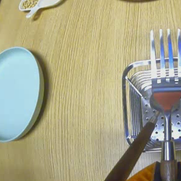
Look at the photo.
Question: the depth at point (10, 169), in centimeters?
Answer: 40.1 cm

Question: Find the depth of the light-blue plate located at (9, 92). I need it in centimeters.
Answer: 42.8 cm

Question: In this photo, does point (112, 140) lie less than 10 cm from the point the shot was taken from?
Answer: Nope

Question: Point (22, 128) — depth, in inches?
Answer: 15.1 in

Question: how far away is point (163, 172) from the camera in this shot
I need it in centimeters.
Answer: 11.9 cm

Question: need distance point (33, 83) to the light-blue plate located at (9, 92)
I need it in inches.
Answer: 3.1 in

